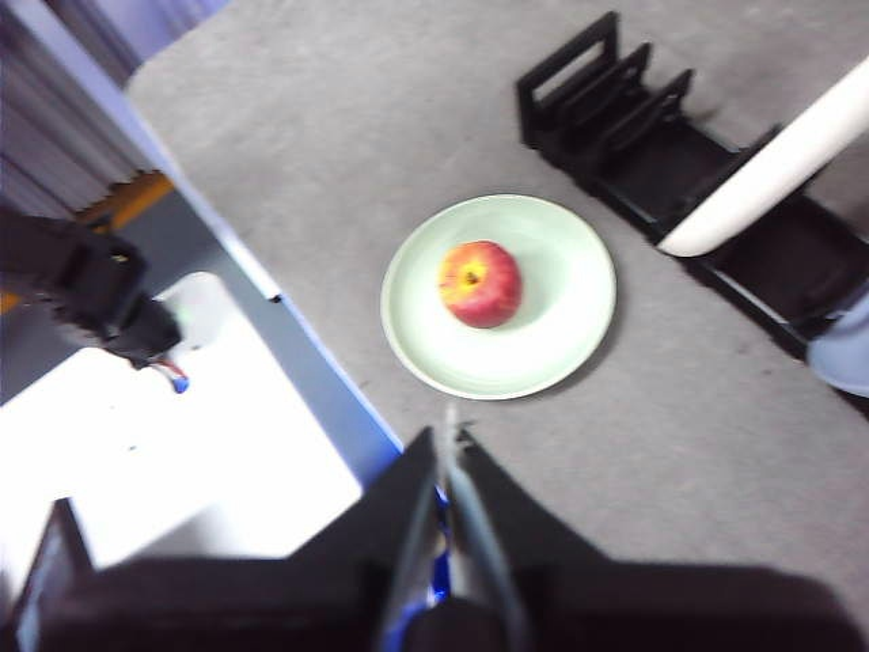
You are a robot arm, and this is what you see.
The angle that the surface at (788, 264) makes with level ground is 1°.
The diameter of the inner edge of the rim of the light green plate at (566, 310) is 19 centimetres.
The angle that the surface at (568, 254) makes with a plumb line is 64°.
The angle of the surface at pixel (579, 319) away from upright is 71°.
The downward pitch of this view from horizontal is 63°.
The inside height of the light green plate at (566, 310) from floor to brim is 2 centimetres.
